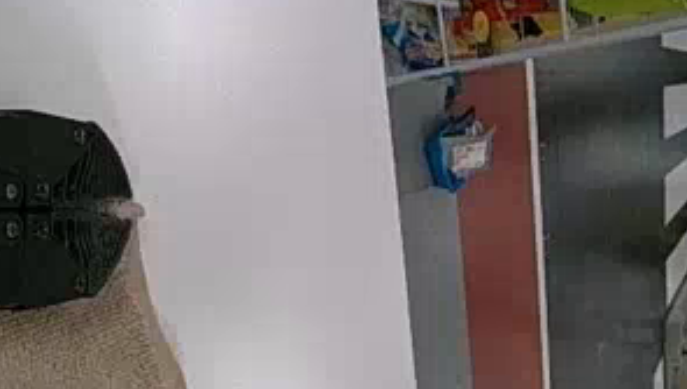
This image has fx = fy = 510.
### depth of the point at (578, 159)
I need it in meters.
Roughly 3.308 m

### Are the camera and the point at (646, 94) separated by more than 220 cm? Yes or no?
Yes

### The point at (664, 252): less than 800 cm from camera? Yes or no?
Yes

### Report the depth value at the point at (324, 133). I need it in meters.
Roughly 0.290 m

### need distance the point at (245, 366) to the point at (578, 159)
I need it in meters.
Roughly 3.430 m

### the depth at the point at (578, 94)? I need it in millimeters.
Roughly 3320 mm

